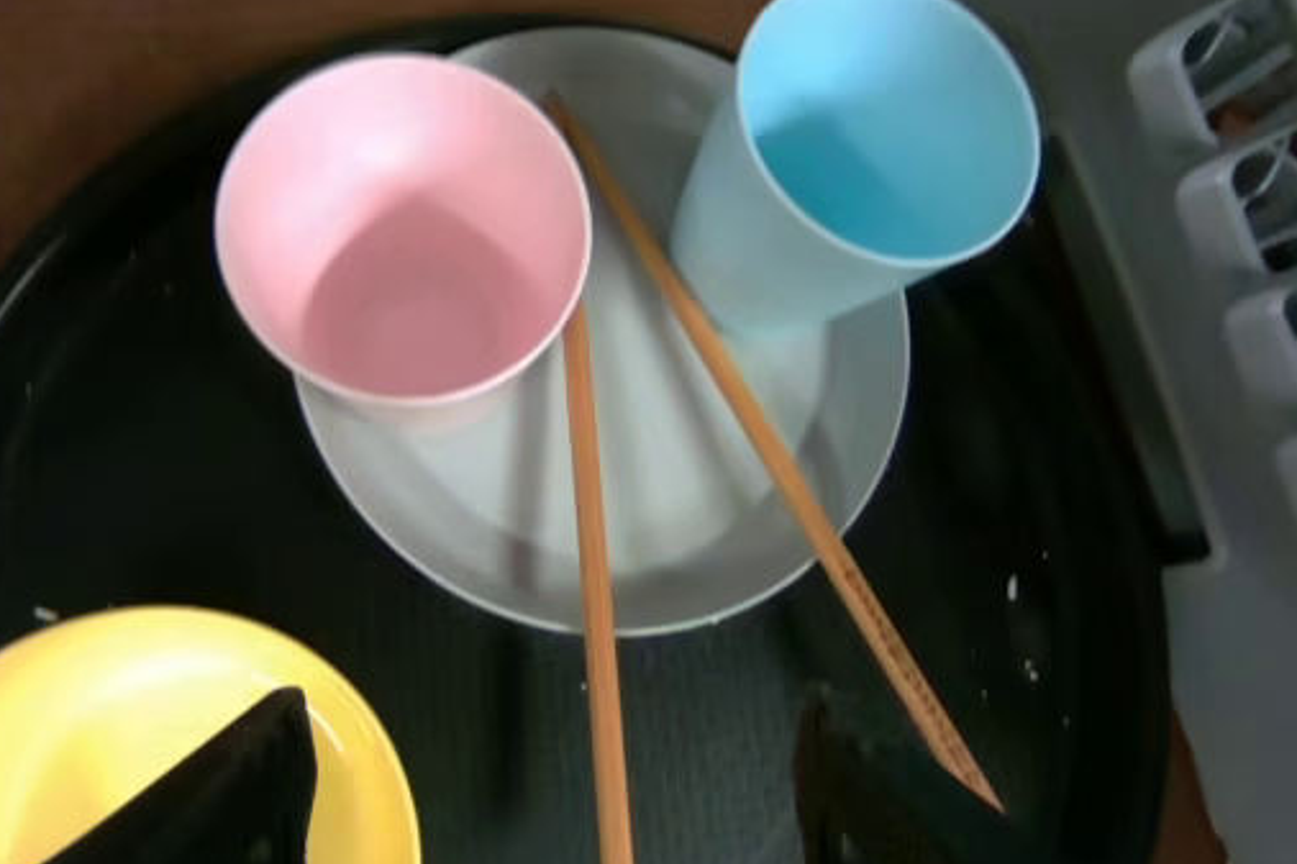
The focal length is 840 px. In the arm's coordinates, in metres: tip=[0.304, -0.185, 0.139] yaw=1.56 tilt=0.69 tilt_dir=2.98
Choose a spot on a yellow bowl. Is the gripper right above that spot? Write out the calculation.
Yellow bowl: pixel (65, 724)
Where the gripper would land: (488, 663)
Offset right in the image ≈ -0.105 m
Offset up in the image ≈ -0.015 m
Image right, in the arm's axes = (cos(yaw), sin(yaw)) = (cos(1.56), sin(1.56)) = (0.011, 1.000)
Image up, in the arm's axes = (-sin(yaw), cos(yaw)) = (-1.000, 0.011)
Move = offset right · image right + offset up · image up = -0.105 · (0.011, 1.000) + (-0.015) · (-1.000, 0.011) = (0.014, -0.105) m
New position = tip + move = (0.304, -0.185) + (0.014, -0.105) = (0.318, -0.290) m
Distance to move = √(0.014² + (-0.105)²) = 0.106 m
Lined up (within 0.02 m)? 0.106 ≥ 0.02, so no
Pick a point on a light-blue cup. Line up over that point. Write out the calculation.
Light-blue cup: pixel (862, 175)
Where the gripper would land: (488, 663)
Offset right in the image ≈ 0.100 m
Offset up in the image ≈ 0.137 m
Image right, in the arm's axes = (cos(yaw), sin(yaw)) = (cos(1.56), sin(1.56)) = (0.011, 1.000)
Image up, in the arm's axes = (-sin(yaw), cos(yaw)) = (-1.000, 0.011)
Move = offset right · image right + offset up · image up = 0.100 · (0.011, 1.000) + 0.137 · (-1.000, 0.011) = (-0.136, 0.102) m
New position = tip + move = (0.304, -0.185) + (-0.136, 0.102) = (0.168, -0.083) m
Distance to move = √((-0.136)² + 0.102²) = 0.170 m
Lined up before moving (within 0.02 m)? 0.170 ≥ 0.02, so no
